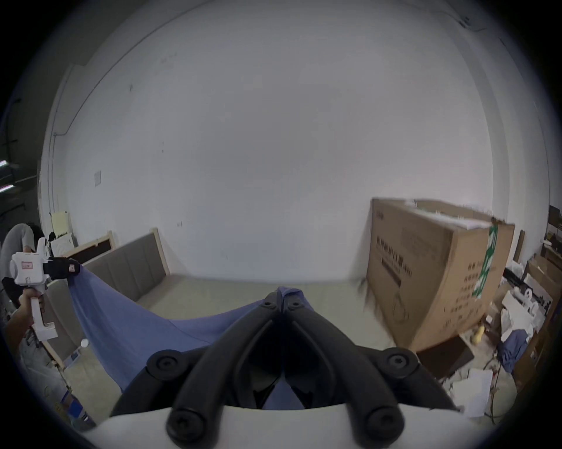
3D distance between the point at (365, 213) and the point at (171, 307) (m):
1.244
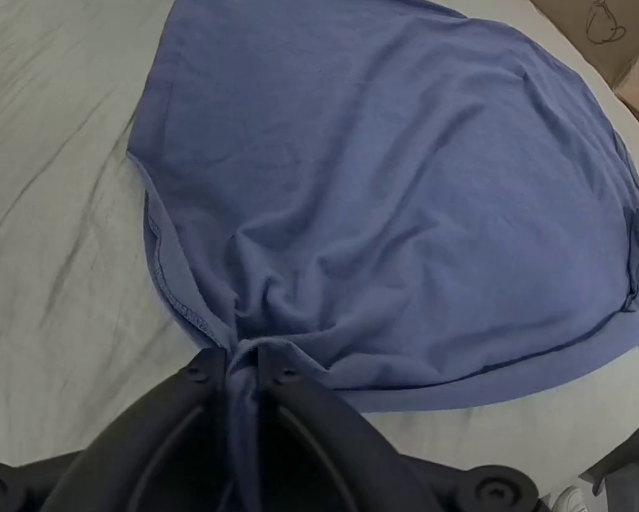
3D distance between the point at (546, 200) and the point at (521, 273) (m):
0.094
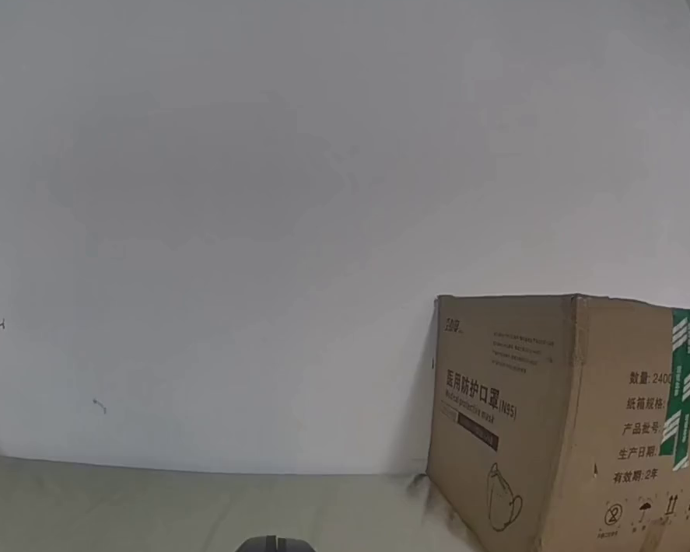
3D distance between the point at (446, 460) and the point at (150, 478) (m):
0.759
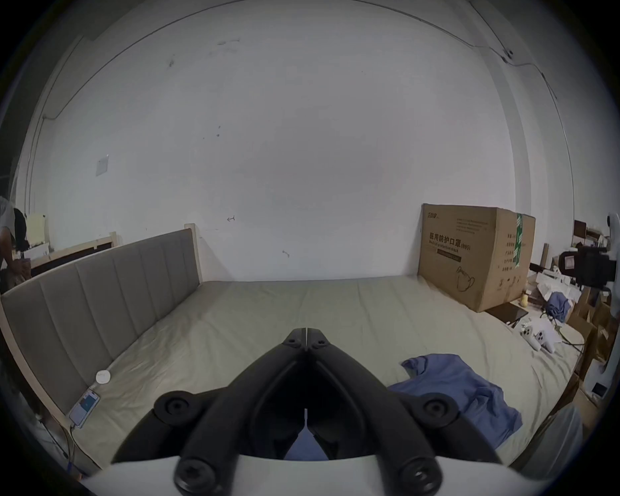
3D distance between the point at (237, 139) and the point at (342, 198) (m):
0.753
